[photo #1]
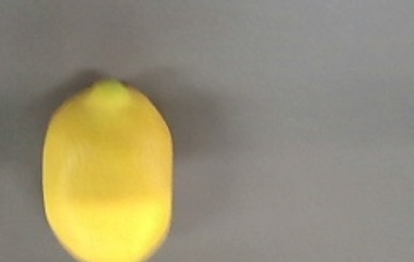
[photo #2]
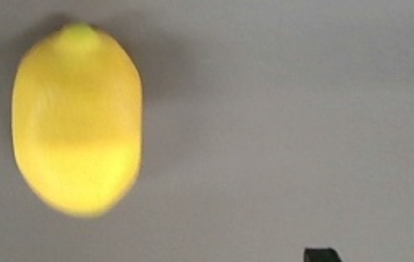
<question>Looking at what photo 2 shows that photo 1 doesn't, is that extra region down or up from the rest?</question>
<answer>Down.</answer>
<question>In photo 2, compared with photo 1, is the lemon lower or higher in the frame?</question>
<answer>Higher.</answer>
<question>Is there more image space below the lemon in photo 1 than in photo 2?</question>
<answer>No.</answer>
